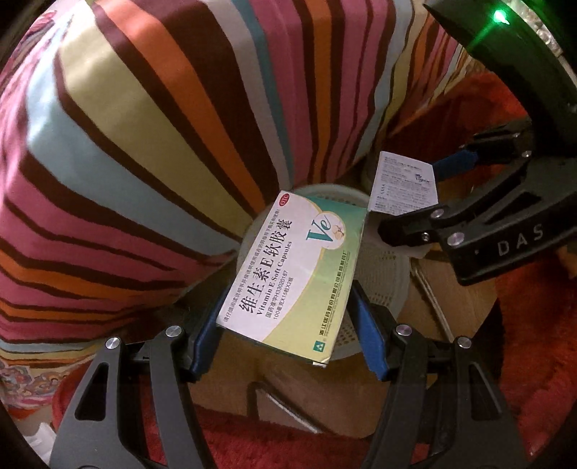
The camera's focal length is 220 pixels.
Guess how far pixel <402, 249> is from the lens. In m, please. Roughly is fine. 0.12 metres.
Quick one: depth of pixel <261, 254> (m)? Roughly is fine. 0.10 metres.
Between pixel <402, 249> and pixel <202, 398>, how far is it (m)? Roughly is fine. 0.65 metres.
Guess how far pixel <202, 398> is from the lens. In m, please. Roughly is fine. 0.46 metres.
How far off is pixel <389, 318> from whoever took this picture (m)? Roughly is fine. 0.08 metres.
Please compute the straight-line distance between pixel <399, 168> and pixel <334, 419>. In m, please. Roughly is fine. 0.67 metres.
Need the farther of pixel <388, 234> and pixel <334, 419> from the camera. Pixel <334, 419>.
